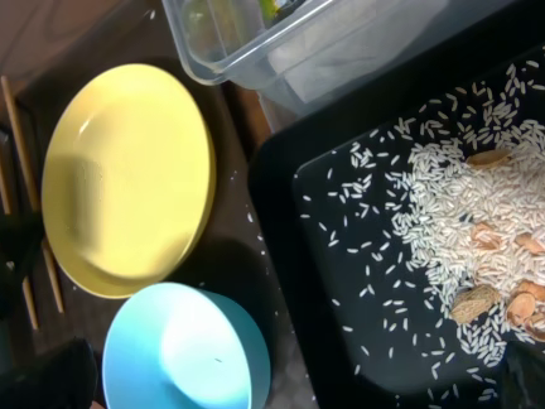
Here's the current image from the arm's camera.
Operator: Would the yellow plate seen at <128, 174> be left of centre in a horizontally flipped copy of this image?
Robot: No.
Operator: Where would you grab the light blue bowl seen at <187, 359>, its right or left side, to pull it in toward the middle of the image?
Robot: Right.
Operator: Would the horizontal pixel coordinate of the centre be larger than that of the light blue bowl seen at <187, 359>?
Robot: Yes.
